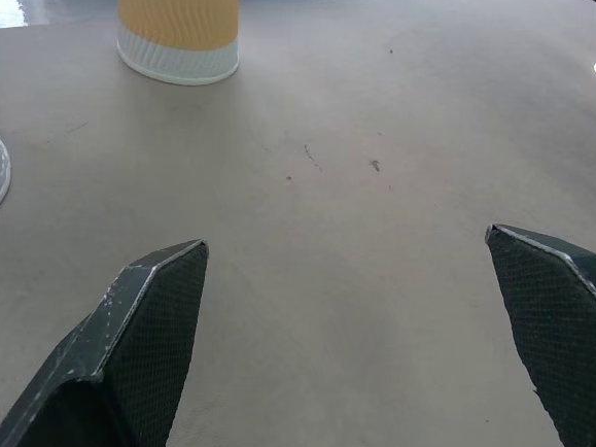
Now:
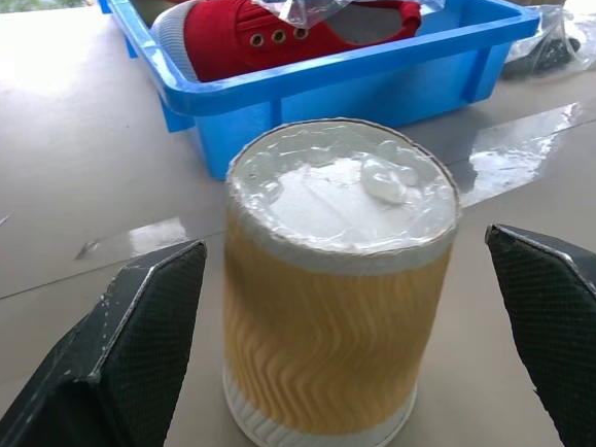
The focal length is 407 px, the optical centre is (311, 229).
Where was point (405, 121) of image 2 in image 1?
out of view
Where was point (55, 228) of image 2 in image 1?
out of view
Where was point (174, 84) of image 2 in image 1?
out of view
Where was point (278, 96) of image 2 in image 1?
out of view
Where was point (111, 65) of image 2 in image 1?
out of view
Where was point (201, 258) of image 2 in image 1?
on the gripper
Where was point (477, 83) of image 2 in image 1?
out of view
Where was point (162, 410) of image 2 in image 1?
on the gripper
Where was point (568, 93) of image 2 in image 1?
out of view
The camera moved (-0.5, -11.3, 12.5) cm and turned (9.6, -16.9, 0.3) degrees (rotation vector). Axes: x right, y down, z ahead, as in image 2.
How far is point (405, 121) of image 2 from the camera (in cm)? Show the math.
Same point in image 1: out of view, so can't triangulate
Depth ~ 27.5 cm
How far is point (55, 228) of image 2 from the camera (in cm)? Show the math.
Same point in image 1: out of view, so can't triangulate
Depth ~ 20.2 cm
